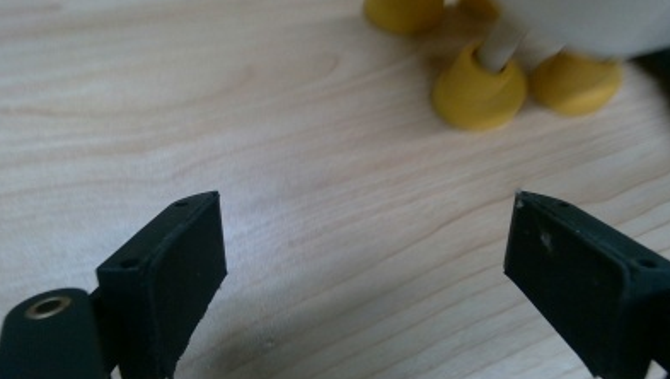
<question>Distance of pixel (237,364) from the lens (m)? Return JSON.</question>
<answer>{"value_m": 0.112}</answer>
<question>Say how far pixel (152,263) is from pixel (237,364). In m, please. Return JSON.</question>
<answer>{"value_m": 0.062}</answer>
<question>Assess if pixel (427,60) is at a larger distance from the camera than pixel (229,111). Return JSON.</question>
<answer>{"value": true}</answer>
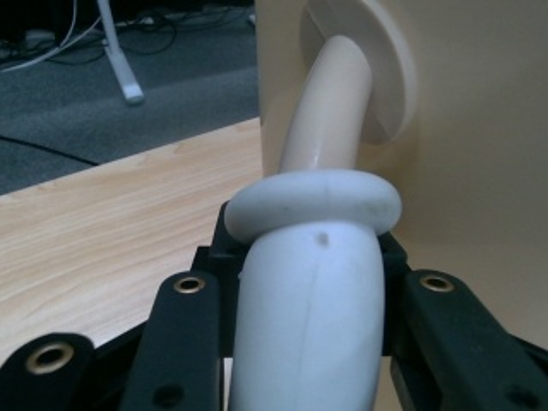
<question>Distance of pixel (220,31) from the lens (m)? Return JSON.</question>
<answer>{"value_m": 1.832}</answer>
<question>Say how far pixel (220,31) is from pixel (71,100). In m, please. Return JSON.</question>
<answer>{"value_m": 0.815}</answer>
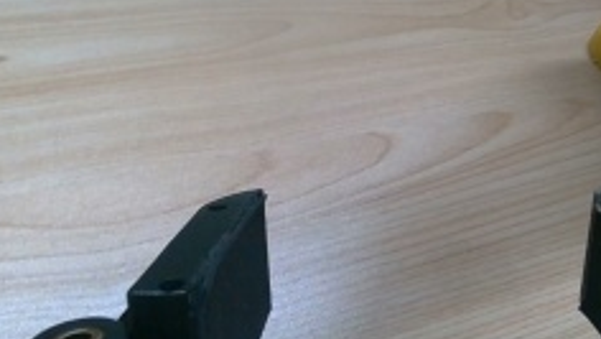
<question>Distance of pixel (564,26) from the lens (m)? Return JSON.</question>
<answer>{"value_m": 0.241}</answer>
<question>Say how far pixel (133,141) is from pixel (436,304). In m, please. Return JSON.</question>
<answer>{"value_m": 0.107}</answer>
